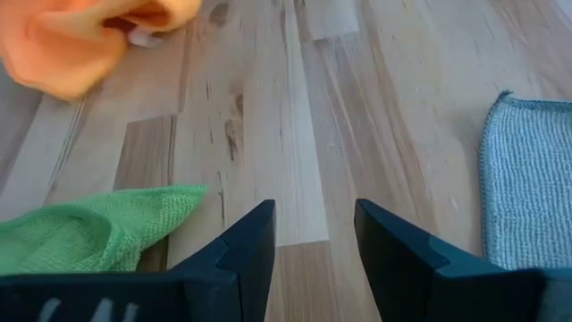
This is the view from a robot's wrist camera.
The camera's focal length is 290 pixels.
Which one's further back, the spot at column 112, row 249 or the spot at column 49, row 53?
The spot at column 49, row 53.
how far the spot at column 67, row 231 from the spot at column 59, row 157
Roughly is fine.
About 8 centimetres.
Looking at this photo, what's the depth of the spot at column 59, row 157? Roughly is fine.
About 20 centimetres.
